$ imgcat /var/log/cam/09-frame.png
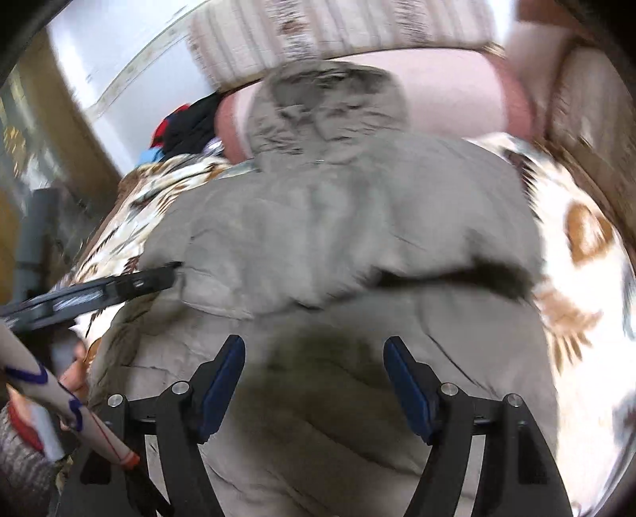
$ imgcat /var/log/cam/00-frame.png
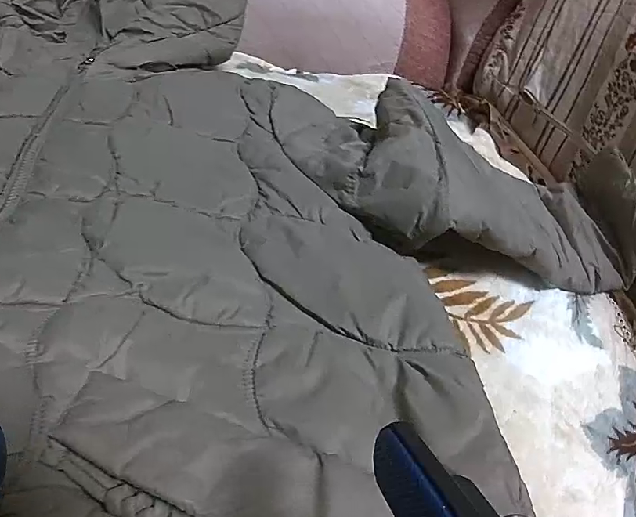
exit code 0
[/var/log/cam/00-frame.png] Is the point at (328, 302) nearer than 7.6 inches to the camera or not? No.
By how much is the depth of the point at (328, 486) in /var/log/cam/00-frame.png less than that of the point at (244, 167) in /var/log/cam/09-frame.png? 12.5 inches.
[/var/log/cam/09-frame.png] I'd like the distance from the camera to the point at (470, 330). Approximately 5.6 inches.
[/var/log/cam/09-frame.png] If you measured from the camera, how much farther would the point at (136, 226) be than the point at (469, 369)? Approximately 16.0 inches.
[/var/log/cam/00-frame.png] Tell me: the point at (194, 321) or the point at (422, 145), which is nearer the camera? The point at (194, 321).
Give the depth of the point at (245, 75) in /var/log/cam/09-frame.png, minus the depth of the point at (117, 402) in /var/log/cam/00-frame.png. 10.9 inches.
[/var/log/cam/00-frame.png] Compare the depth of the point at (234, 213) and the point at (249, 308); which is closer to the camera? The point at (249, 308).
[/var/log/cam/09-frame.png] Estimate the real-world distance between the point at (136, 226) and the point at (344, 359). Approximately 25.9 inches.
